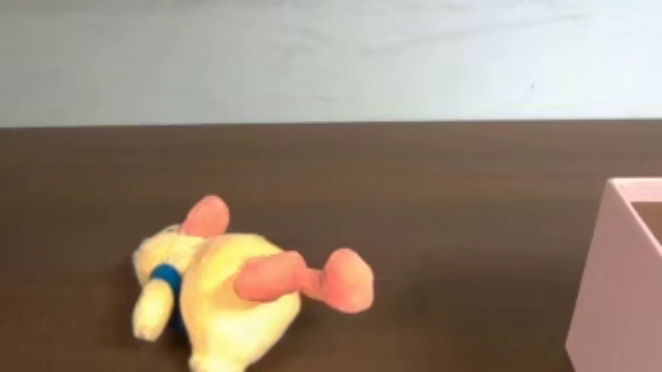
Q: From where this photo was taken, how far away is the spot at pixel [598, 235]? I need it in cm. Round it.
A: 31 cm
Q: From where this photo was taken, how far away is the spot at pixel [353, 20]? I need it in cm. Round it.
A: 58 cm
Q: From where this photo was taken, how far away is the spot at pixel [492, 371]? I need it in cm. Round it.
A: 33 cm
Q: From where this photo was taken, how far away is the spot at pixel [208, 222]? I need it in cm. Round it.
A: 36 cm
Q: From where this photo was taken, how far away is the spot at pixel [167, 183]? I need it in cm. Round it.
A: 53 cm
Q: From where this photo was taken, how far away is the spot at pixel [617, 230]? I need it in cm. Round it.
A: 29 cm
